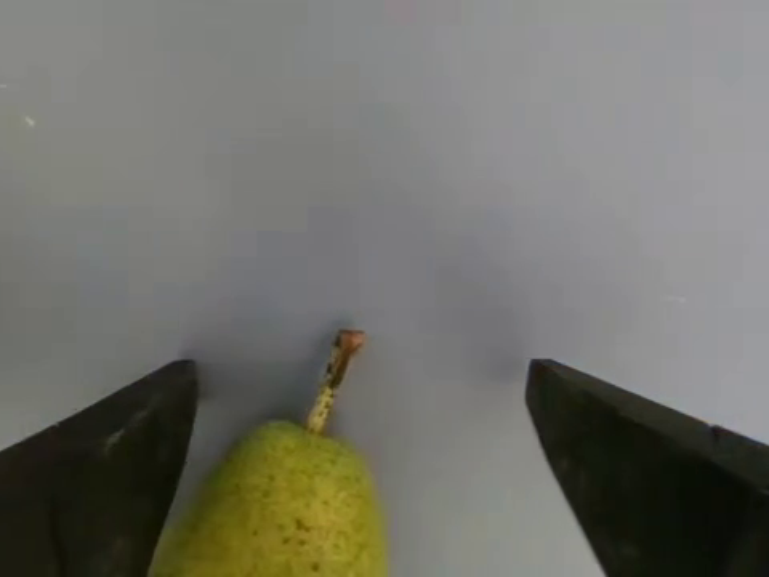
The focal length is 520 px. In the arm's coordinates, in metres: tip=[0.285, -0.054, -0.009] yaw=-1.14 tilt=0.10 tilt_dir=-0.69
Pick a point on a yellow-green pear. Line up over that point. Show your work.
Yellow-green pear: at (277, 513)
Where the gripper would land: (359, 378)
Offset right in the image ≈ -0.018 m
Offset up in the image ≈ -0.018 m
Image right, in the arm's axes = (cos(yaw), sin(yaw)) = (cos(-1.14), sin(-1.14)) = (0.418, -0.909)
Image up, in the arm's axes = (-sin(yaw), cos(yaw)) = (0.909, 0.418)
Move = offset right * image right + offset up * image up = -0.018 * (0.418, -0.909) + (-0.018) * (0.909, 0.418) = (-0.024, 0.009) m
New position = tip + move = (0.285, -0.054) + (-0.024, 0.009) = (0.261, -0.045) m
Distance to move = sqrt((-0.024)^2 + 0.009^2) = 0.026 m
Lined up before the move (within 0.02 m)? 0.026 >= 0.02, so no
